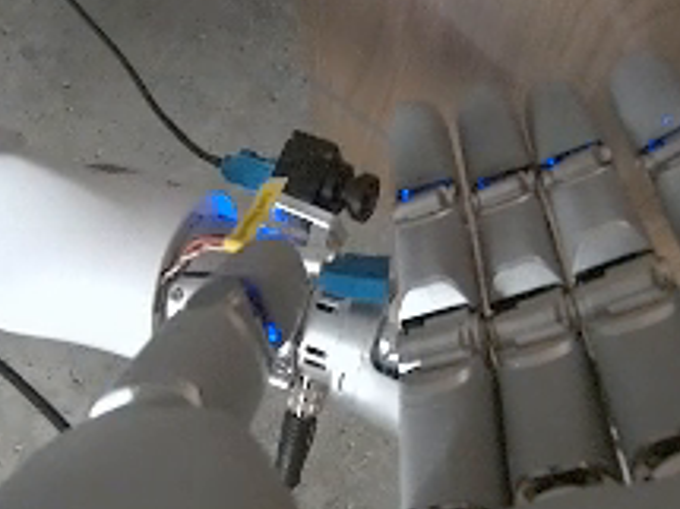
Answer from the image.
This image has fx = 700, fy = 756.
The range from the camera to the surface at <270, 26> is 829 mm.
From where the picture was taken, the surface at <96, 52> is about 838 mm away.
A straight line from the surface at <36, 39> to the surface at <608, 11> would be 737 mm long.
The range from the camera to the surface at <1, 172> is 280 mm.
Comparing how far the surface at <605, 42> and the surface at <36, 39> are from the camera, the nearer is the surface at <605, 42>.
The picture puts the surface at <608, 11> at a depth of 279 mm.
